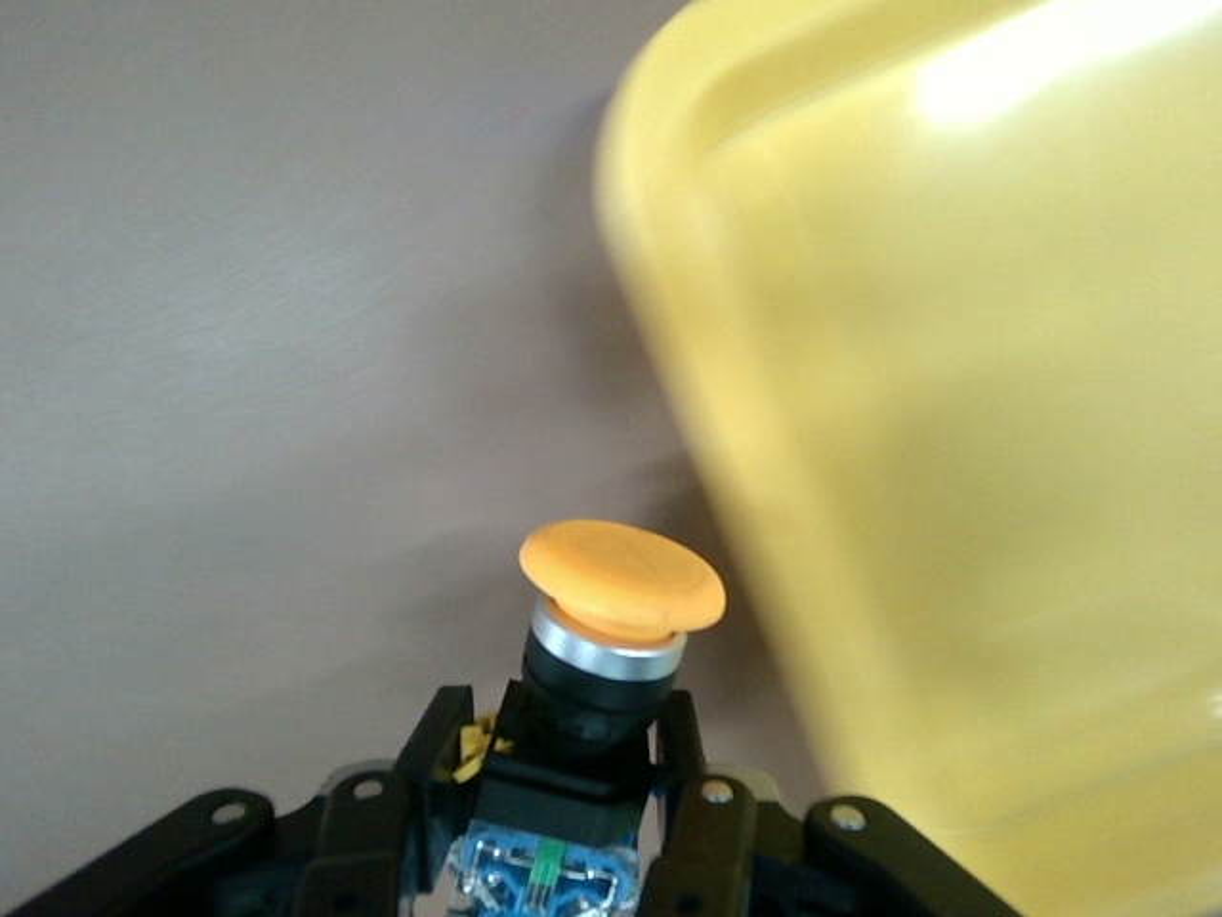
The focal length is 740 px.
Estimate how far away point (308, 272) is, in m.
0.18
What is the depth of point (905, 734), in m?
0.22
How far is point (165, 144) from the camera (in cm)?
17.6
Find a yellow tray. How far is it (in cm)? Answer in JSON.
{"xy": [913, 234], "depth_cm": 18.6}
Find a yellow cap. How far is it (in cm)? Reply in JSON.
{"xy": [631, 583], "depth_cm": 12.6}
